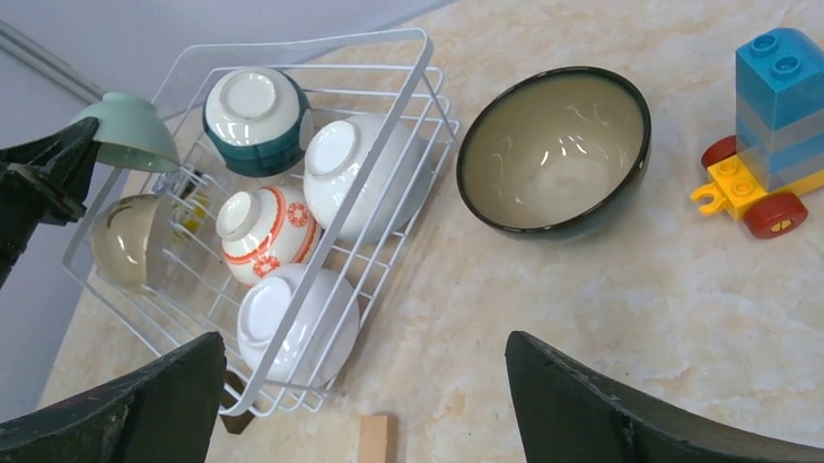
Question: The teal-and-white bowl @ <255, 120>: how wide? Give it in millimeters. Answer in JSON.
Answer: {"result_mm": 97}

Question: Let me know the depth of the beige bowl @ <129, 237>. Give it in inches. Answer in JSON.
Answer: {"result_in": 19}

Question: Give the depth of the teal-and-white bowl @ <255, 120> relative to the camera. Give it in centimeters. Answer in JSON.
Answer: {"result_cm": 47}

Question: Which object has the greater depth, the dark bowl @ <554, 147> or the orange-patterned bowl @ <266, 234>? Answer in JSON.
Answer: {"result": "orange-patterned bowl"}

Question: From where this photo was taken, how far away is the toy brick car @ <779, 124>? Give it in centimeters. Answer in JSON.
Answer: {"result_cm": 22}

